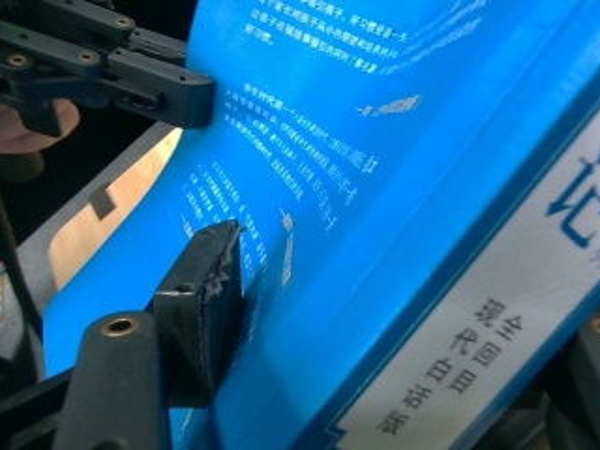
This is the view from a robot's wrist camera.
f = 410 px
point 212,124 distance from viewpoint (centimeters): 17.2
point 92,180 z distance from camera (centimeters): 144.5
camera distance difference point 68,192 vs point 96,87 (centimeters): 124.6
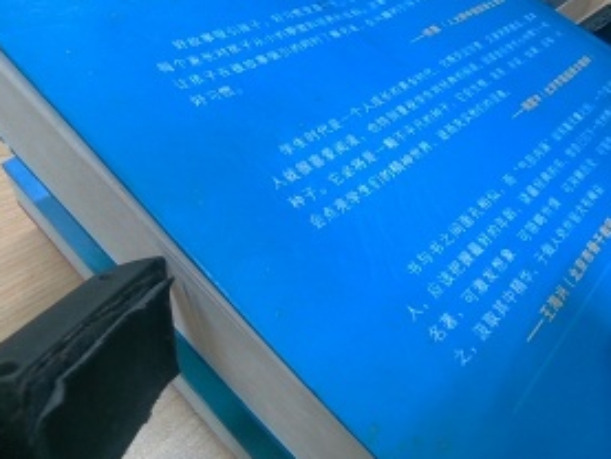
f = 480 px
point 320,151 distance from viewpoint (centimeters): 9.2
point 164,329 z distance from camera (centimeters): 8.3
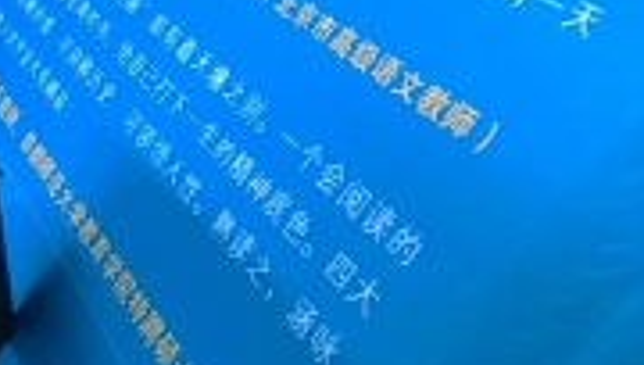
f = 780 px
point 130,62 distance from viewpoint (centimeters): 9.0
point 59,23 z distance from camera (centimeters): 10.1
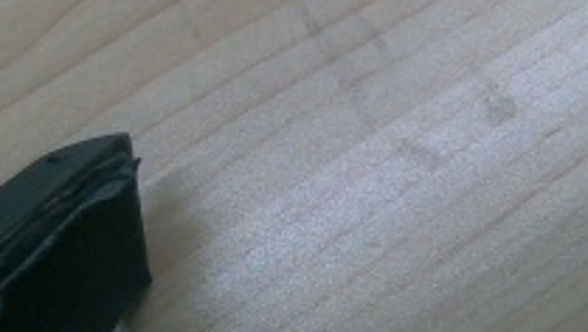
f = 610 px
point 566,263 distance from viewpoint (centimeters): 9.5
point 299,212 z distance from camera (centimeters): 10.4
